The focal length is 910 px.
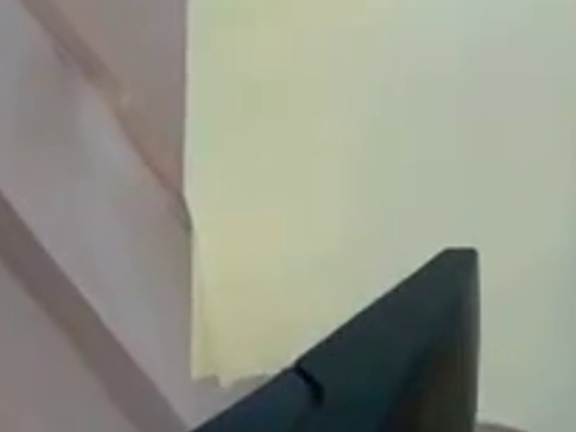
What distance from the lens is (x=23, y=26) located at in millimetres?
203

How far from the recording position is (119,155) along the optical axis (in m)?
0.20

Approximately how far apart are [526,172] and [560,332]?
2.7 cm

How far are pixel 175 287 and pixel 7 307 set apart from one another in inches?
2.06

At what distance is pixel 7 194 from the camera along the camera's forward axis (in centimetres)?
22.1

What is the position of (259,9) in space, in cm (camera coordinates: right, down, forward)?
(-0.4, -3.6, 16.4)

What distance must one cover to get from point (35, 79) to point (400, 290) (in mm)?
132

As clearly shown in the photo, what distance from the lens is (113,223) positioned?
0.665 ft

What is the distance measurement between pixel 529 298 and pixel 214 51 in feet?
0.24

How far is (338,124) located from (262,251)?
1.25 inches

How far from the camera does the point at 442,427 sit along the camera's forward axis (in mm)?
84

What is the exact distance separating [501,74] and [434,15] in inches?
0.58

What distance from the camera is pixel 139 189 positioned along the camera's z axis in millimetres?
196

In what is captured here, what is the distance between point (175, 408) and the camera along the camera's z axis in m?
0.21

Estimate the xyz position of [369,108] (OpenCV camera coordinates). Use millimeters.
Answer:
(14, -18, 156)

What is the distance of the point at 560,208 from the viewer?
139mm

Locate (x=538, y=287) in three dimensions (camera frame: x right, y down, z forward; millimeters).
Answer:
(40, 12, 146)

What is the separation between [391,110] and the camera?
154mm
